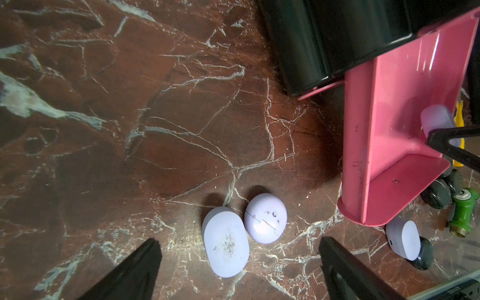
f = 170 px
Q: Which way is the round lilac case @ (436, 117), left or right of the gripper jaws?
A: Right.
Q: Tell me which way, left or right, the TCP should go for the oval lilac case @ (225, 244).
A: Left.
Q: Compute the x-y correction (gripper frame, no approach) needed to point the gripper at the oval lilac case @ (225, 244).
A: Left 13 mm, then down 55 mm.
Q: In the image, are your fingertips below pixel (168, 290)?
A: No.
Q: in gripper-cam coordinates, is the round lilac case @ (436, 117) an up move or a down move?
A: Up.
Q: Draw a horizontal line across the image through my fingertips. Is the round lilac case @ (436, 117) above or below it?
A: Above.
